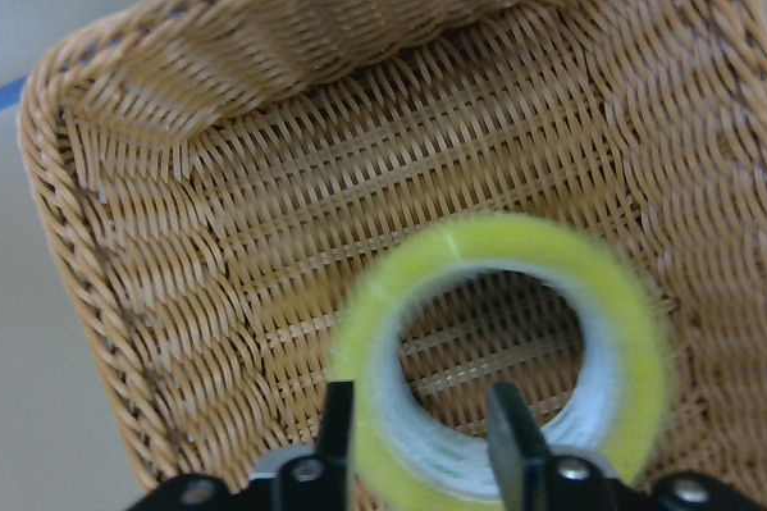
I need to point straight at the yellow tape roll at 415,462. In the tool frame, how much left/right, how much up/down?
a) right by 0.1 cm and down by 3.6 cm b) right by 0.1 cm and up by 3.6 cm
a

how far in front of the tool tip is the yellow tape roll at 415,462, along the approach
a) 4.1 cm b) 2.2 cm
a

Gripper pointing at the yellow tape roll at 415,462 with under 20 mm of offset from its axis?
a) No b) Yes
a

